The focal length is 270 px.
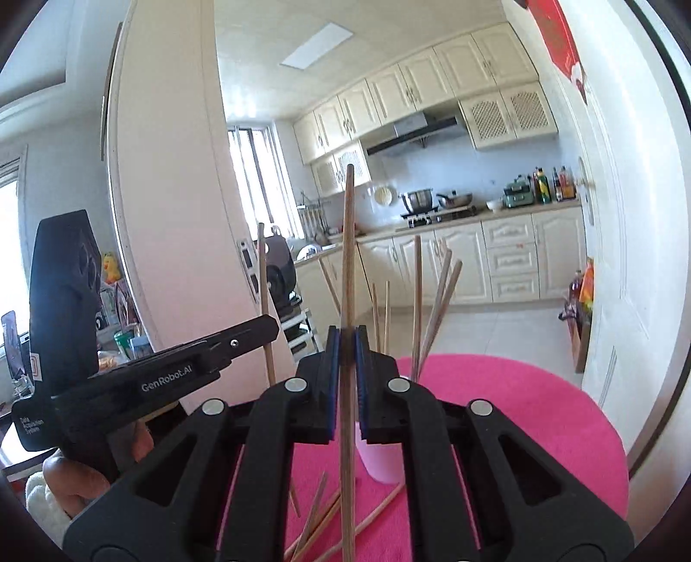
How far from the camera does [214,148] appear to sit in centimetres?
51.4

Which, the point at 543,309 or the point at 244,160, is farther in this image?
the point at 244,160

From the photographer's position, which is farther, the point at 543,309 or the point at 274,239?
the point at 543,309

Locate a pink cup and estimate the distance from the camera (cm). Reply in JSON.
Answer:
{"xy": [380, 458], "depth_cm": 21.1}

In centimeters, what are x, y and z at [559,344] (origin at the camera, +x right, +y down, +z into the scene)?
(129.7, 48.1, 120.1)

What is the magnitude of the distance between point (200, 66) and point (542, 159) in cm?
242.9

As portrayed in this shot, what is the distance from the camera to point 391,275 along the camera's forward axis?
8.250 ft

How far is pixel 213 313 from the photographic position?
0.49 metres

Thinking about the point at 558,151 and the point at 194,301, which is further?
the point at 558,151

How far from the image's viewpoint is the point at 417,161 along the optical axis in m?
2.50

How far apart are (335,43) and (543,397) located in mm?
2312

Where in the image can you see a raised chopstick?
(348,242)

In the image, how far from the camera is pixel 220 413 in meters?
0.06

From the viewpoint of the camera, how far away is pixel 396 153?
2491mm

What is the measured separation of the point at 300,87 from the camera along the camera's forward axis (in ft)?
6.97

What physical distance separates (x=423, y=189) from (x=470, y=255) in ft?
3.05

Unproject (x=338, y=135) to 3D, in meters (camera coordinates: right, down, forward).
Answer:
(-0.092, -1.373, 2.584)

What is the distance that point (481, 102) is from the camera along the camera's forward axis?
66.94 inches

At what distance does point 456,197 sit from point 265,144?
7.160 feet
